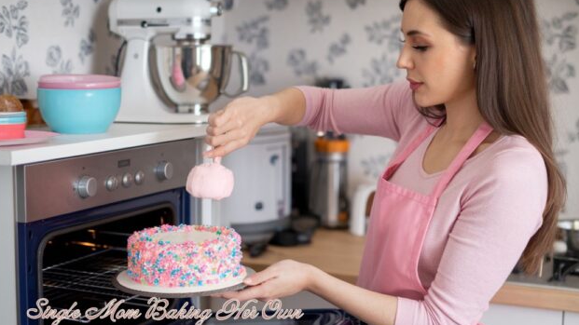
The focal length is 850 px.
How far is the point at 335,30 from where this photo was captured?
2721 mm

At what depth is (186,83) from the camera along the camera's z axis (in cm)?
210

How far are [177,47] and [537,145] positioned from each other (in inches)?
37.9

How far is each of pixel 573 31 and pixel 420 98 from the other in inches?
44.8

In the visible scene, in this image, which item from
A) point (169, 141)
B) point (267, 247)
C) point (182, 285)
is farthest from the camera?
point (267, 247)

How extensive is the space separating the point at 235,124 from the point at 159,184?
1.03ft

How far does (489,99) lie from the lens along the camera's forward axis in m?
1.47

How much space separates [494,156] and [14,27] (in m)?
1.16

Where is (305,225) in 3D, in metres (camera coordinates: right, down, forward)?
(0.05, 0.19, 2.57)

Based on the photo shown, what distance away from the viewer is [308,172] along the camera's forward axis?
2789 millimetres

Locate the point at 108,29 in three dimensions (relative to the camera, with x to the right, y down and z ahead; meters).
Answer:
(-0.47, -0.35, 2.22)

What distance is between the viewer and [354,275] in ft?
6.95

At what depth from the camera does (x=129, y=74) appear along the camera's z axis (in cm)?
209

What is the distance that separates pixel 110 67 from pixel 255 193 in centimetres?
54

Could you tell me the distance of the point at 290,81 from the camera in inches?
110

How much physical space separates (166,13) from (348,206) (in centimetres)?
97

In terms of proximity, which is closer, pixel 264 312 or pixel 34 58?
pixel 264 312

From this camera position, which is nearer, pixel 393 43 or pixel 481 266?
pixel 481 266

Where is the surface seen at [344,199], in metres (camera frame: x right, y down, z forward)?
(0.18, 0.12, 2.72)

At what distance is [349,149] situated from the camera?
276 cm

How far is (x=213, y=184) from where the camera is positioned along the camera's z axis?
146cm

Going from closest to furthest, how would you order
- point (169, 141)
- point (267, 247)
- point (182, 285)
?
point (182, 285) → point (169, 141) → point (267, 247)

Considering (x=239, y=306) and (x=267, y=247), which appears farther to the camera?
(x=267, y=247)
